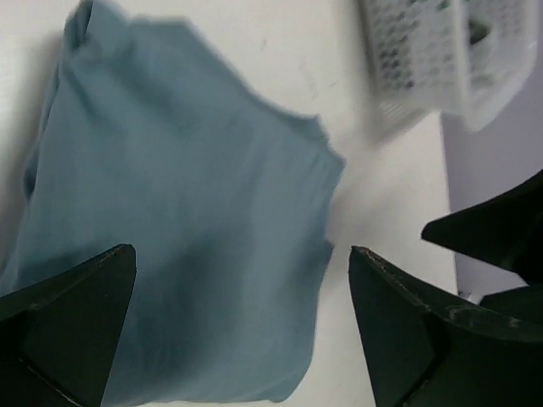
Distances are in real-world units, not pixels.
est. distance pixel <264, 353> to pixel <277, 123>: 161 millimeters
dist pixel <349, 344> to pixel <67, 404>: 378 millimeters
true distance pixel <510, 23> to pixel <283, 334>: 468 millimeters
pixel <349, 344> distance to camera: 429 millimeters
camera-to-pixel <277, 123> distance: 269 millimeters
